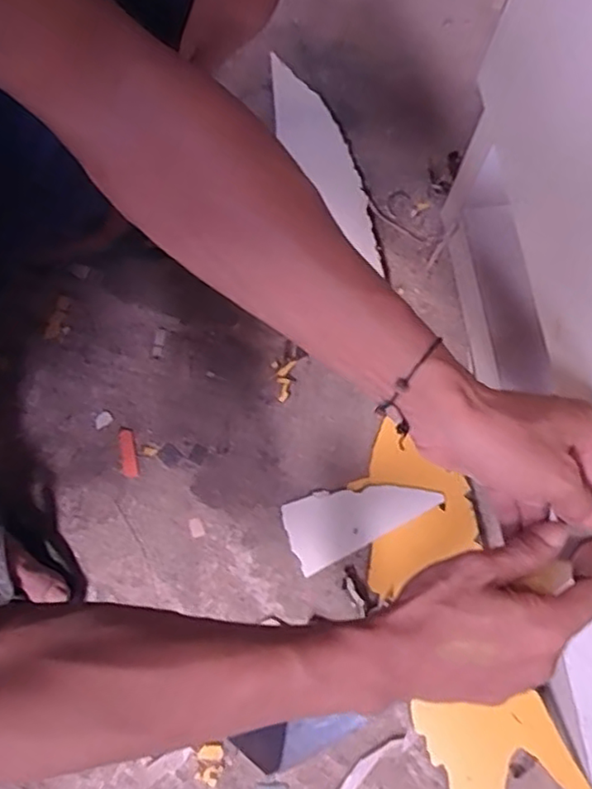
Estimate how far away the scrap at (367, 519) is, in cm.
64.5
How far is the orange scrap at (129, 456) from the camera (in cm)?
65.6
